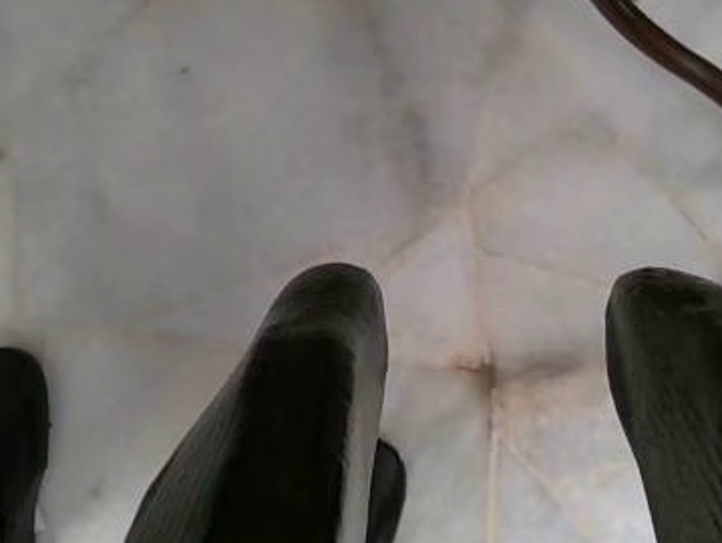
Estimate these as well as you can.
What depth would a depth sensor at the camera report for the point at (x=588, y=443), in inches?
Answer:
Maybe 25.7 inches.
what depth is the point at (x=320, y=141) at
In inches, please.
Answer:
I'd say 27.6 inches.
Camera-to-point at (x=232, y=232) range, in inches?
Answer:
Maybe 27.1 inches.
Tell me how far into the scene the point at (x=99, y=401) sits, measured from the camera. In inches, please.
Answer:
Roughly 26.4 inches.
